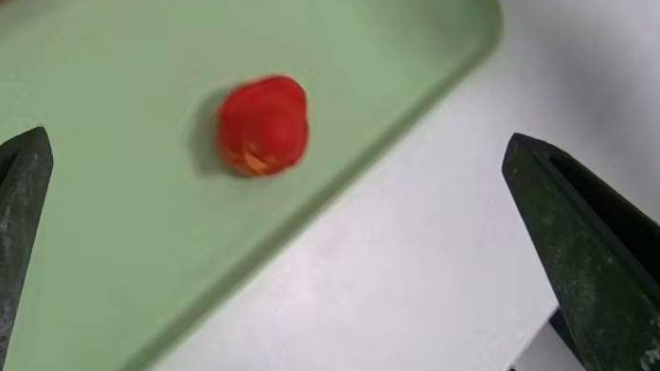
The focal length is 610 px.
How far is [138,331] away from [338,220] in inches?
4.64

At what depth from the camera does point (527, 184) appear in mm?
120

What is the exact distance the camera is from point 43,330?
0.811 feet

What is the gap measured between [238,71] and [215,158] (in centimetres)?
4.8

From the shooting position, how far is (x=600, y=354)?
0.321 feet

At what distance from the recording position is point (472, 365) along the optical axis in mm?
355

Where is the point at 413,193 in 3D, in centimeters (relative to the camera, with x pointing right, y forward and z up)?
(4.4, 35.3, -0.4)

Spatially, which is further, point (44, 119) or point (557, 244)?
point (44, 119)

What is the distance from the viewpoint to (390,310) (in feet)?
1.097

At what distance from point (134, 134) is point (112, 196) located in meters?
0.031

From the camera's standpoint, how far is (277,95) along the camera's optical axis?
0.289 metres

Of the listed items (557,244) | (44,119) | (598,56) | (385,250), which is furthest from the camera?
(598,56)

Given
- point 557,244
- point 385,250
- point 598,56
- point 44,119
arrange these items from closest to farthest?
point 557,244
point 44,119
point 385,250
point 598,56

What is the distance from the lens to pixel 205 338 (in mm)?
283

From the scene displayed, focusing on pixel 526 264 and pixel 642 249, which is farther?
pixel 526 264

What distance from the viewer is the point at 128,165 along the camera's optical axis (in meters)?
0.275

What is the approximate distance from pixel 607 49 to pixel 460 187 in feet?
0.547

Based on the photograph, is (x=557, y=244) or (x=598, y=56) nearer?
(x=557, y=244)

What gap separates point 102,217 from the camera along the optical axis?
0.873 feet

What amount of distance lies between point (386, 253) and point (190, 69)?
0.142m

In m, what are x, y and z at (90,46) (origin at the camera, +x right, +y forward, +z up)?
(-0.114, 0.274, 0.066)

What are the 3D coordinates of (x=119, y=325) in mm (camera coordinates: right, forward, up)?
(-94, 263, -63)

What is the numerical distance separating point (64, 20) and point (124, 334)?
5.86 inches
